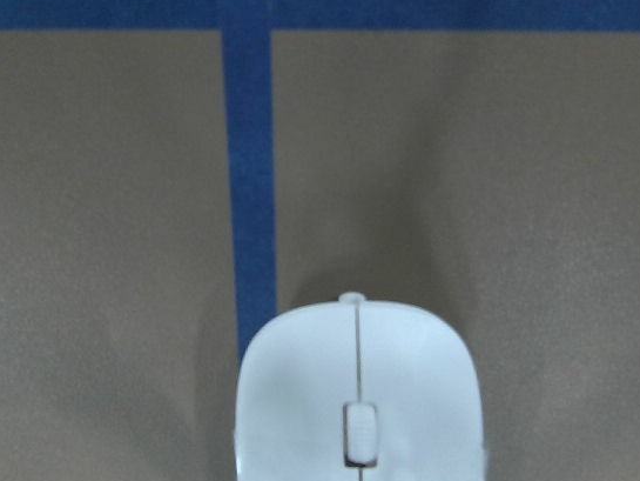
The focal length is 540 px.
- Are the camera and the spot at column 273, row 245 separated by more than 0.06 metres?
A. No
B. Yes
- B
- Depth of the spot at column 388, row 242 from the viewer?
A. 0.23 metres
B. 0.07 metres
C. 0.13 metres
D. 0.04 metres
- C
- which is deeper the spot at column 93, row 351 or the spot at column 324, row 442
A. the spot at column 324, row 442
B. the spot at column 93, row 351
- B
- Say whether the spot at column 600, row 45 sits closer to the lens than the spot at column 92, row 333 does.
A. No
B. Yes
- B
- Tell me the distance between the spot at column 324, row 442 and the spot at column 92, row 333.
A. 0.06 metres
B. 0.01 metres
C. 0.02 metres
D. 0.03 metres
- A
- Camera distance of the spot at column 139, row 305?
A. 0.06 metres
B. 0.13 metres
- B
